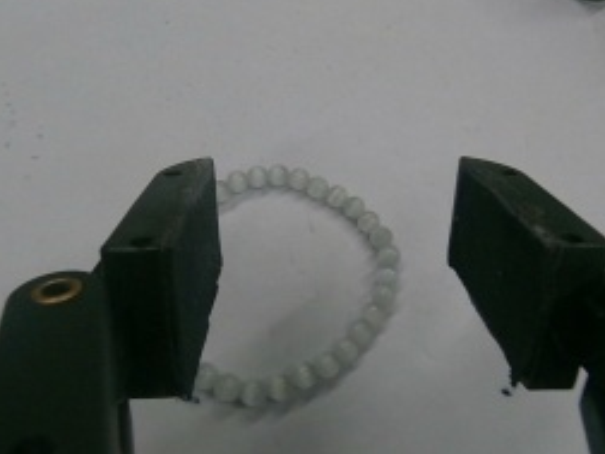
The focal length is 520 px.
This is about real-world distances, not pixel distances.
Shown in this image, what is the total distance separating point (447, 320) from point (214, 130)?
8.6 centimetres

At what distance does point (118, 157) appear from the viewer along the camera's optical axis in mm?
151

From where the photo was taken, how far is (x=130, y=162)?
15.0 centimetres

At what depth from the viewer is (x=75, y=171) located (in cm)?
14.7

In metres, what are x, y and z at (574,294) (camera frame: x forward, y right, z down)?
(0.076, 0.040, 0.010)

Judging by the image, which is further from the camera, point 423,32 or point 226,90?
point 423,32

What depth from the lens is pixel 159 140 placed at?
155 mm

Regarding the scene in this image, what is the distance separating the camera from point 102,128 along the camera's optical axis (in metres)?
0.16

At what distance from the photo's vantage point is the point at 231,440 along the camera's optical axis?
0.370ft

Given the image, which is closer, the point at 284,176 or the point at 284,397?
the point at 284,397

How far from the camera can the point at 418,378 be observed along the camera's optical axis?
0.400 feet

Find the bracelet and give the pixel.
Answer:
[366, 234]

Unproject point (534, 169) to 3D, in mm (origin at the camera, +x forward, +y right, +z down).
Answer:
(158, 71, -18)

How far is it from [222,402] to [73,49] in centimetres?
12.7

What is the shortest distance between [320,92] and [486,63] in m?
0.06

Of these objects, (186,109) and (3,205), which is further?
(186,109)

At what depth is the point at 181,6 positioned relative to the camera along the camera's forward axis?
189 millimetres

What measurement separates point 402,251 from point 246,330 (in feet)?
0.15
